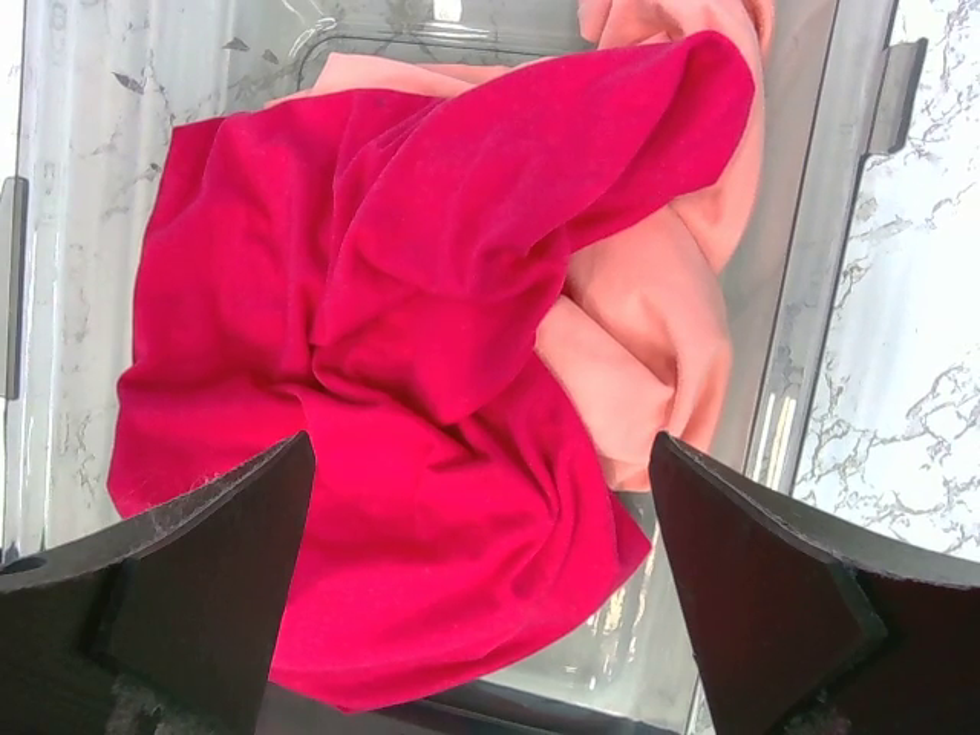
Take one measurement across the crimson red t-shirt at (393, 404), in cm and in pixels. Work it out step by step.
Actual size ≈ 27.2 cm
Opposite edges: (326, 700), (465, 94)
Apparent size = sqrt((465 - 326)^2 + (700 - 94)^2) = 622 px
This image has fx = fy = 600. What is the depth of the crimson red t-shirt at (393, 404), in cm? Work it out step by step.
Depth = focal length * actual size / apparent size = 600 * 27.2 / 622 = 26.2 cm
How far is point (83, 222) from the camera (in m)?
0.33
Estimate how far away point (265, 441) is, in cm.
27.3
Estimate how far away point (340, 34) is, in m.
0.30
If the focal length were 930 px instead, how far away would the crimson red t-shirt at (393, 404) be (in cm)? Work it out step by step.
Depth = focal length * actual size / apparent size = 930 * 27.2 / 622 = 40.7 cm
